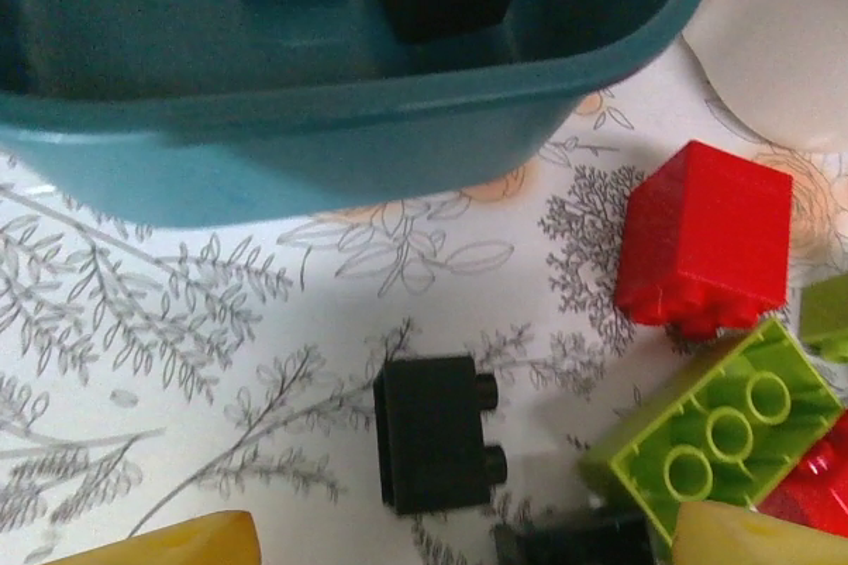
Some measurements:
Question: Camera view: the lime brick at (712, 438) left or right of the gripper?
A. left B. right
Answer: B

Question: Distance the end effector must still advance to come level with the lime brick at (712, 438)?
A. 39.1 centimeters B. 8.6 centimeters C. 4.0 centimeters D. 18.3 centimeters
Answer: C

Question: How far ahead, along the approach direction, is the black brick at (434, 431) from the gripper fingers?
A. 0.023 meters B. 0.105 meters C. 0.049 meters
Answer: A

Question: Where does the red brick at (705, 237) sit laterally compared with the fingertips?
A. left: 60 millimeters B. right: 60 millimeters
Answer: B

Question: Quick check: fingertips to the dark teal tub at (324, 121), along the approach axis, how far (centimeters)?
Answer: 1.9 centimeters

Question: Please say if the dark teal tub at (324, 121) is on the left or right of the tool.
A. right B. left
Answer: B

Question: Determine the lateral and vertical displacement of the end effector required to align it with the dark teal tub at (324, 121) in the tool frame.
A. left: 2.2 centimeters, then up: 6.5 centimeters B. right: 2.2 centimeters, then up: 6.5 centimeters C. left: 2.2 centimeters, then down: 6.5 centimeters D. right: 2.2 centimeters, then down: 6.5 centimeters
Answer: A

